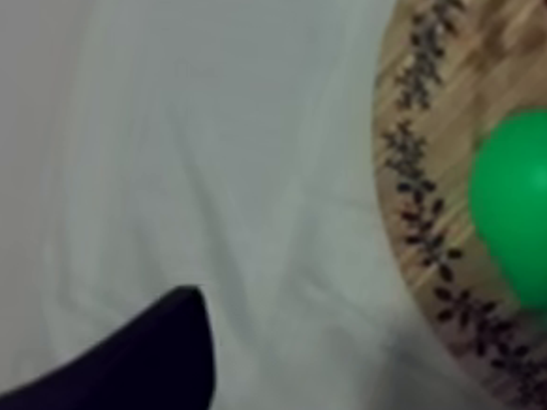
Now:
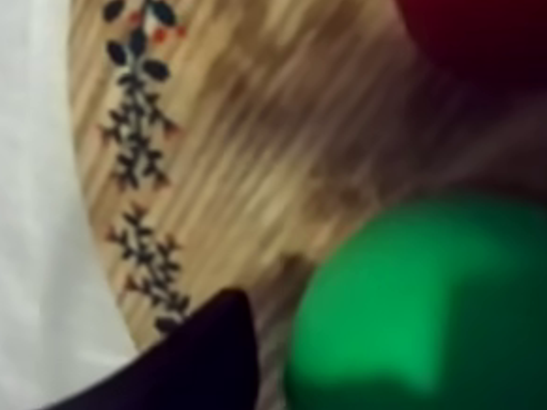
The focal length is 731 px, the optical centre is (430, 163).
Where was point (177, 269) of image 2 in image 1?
[421, 155]
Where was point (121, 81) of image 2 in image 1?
[415, 54]
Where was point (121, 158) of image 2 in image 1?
[404, 93]
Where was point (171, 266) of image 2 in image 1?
[419, 153]
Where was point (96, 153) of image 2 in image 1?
[389, 89]
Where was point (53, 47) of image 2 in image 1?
[363, 35]
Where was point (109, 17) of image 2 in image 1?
[415, 22]
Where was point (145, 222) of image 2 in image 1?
[409, 128]
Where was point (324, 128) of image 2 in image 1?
[519, 92]
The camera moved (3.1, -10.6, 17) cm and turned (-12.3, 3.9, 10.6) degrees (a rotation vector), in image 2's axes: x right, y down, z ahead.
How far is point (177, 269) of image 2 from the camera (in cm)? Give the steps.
In image 1: (421, 155)
Lens distortion: too large to triangulate
Depth by eye ≈ 18.2 cm
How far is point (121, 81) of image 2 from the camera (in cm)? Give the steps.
In image 1: (415, 54)
Lens distortion: too large to triangulate
Depth by eye ≈ 17.5 cm
